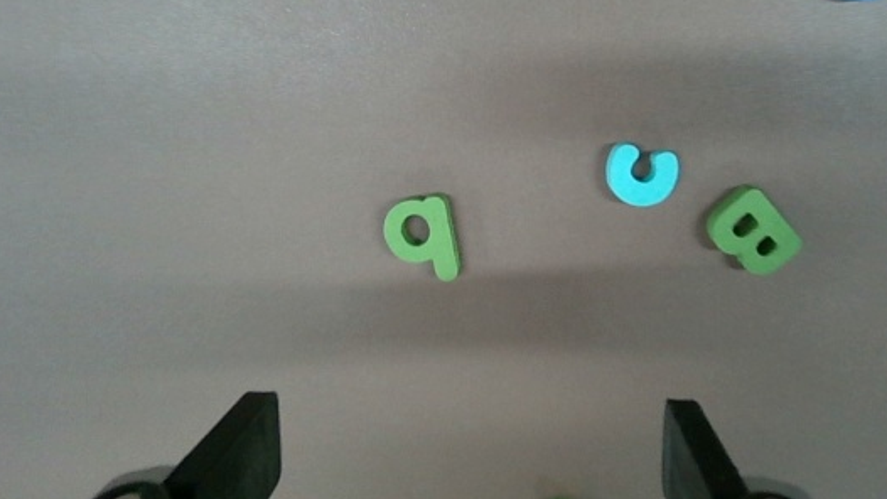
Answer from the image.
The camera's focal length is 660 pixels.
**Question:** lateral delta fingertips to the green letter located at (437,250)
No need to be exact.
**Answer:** 2 cm to the left.

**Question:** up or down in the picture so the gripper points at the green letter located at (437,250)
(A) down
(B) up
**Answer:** B

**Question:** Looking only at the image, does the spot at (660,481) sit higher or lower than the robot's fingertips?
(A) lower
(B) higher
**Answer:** A

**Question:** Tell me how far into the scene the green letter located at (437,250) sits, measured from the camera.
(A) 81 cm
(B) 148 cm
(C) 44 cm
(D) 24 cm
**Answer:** D

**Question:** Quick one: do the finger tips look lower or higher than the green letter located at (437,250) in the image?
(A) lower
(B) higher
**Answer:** A

